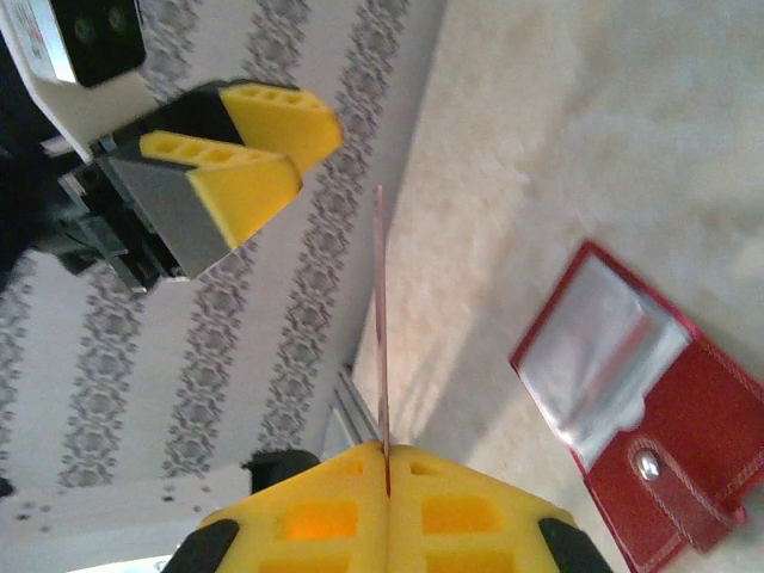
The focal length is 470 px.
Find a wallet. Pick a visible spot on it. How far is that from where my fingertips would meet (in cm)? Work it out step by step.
Where the fingertips would meet: pixel (385, 469), depth ≈ 9.3 cm
Wallet: pixel (645, 407), depth ≈ 23.2 cm
Ahead = object depth - fingertip depth = 23.2 - 9.3 = 13.9 cm
Right of the fingertips ≈ 13.0 cm
Down from the fingertips ≈ 2.2 cm
Total distance = √(ahead² + right² + down²) = √(13.9² + 13.0² + 2.2²) = 19.2 cm
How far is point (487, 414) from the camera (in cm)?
36.5
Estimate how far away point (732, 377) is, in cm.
19.5
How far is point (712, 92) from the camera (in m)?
0.24
